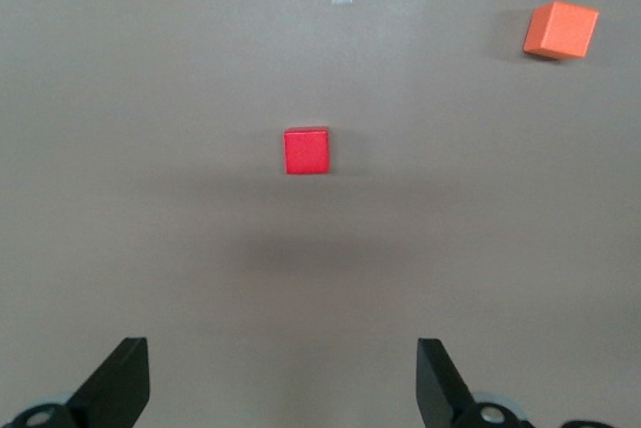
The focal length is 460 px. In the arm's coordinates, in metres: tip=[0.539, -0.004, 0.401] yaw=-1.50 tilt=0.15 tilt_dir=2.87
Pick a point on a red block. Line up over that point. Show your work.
Red block: pixel (306, 142)
Where the gripper would land: (319, 160)
Gap right in the image ≈ -0.014 m
Gap up in the image ≈ 0.020 m
Image right, in the arm's axes = (cos(yaw), sin(yaw)) = (cos(-1.50), sin(-1.50)) = (0.071, -0.997)
Image up, in the arm's axes = (-sin(yaw), cos(yaw)) = (0.997, 0.071)
Move = gap right × image right + gap up × image up = -0.014 × (0.071, -0.997) + 0.020 × (0.997, 0.071) = (0.019, 0.015) m
New position = tip + move = (0.539, -0.004) + (0.019, 0.015) = (0.558, 0.011) m
Length of the move = √(0.019² + 0.015²) = 0.024 m
Lined up before the move (within 0.02 m)? 0.024 ≥ 0.02, so no
